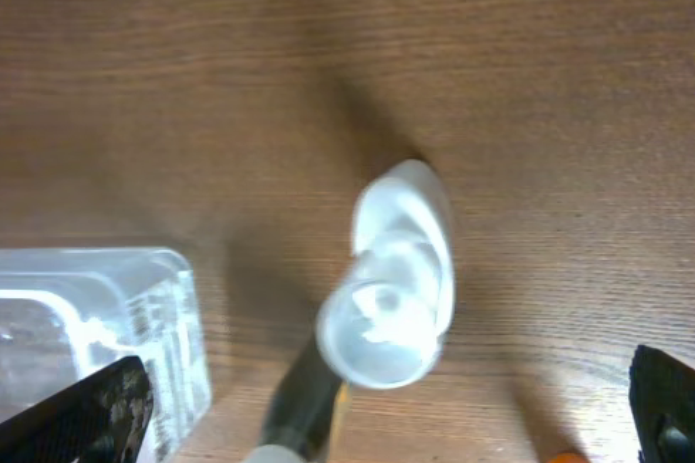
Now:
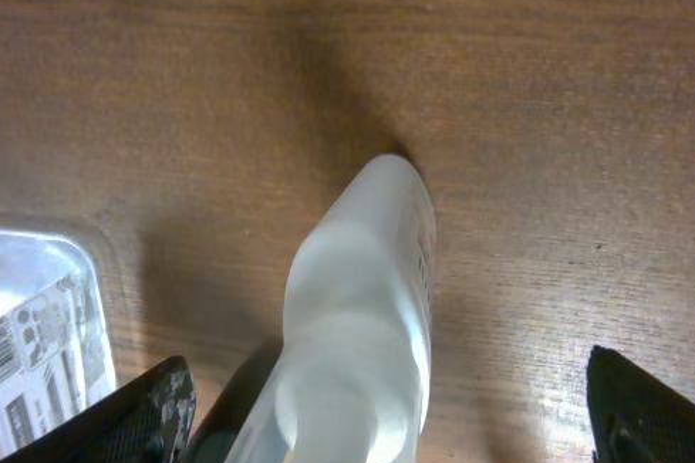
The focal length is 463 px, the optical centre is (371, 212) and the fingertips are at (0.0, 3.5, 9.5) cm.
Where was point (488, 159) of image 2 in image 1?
[485, 157]
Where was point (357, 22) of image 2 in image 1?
[379, 69]
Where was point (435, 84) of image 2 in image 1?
[439, 107]
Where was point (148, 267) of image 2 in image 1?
[231, 268]
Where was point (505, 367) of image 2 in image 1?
[519, 323]
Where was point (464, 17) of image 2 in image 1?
[455, 58]
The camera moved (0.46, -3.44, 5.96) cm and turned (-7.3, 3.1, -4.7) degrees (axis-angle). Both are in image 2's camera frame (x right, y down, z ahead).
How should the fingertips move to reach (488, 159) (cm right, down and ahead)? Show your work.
Same point in image 1: (485, 157)
Lens distortion: small
Without the rotation = (485, 157) rotated by (7.3, -3.1, 4.7) degrees = (468, 106)
Shift in y = 106 − 159 = -53 px
Pixels from centre = 106 − 212 = -106 px
Depth = (focal length × move down − pixels from centre × move ahead) ÷ shift = (463 × (-3.44) − (-106) × 5.96) ÷ (-53) = (-1592.72 − (-631.76)) ÷ (-53) = -960.96 ÷ (-53) = 18.1 cm
Right of the camera = (x − centre x) × depth ÷ focal length = (488 − 371) × 18.1 ÷ 463 = 4.6 cm
Down from the camera = (y − centre y) × depth ÷ focal length = (159 − 212) × 18.1 ÷ 463 = -2.1 cm
Offset = (right, down, depth) − fingertips = (4.6, -2.1, 18.1) − (0.0, 3.5, 9.5) = (4.6, -5.6, 8.6) cm
Would closing now pinch that exact spot? no
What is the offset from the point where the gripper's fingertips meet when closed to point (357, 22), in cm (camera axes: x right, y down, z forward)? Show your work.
Same point in image 1: (379, 69)
Lens distortion: small
Without the rotation = (379, 69) rotated by (7.3, -3.1, 4.7) degrees = (368, 2)
Shift in y = 2 − 22 = -20 px
Pixels from centre = 2 − 212 = -210 px
Depth = (focal length × move down − pixels from centre × move ahead) ÷ shift = (463 × (-3.44) − (-210) × 5.96) ÷ (-20) = (-1592.72 − (-1251.6)) ÷ (-20) = -341.12 ÷ (-20) = 17.1 cm
Right of the camera = (x − centre x) × depth ÷ focal length = (357 − 371) × 17.1 ÷ 463 = -0.5 cm
Down from the camera = (y − centre y) × depth ÷ focal length = (22 − 212) × 17.1 ÷ 463 = -7.0 cm
Offset = (right, down, depth) − fingertips = (-0.5, -7.0, 17.1) − (0.0, 3.5, 9.5) = (-0.5, -10.5, 7.6) cm
Would closing now pinch that exact spot? no
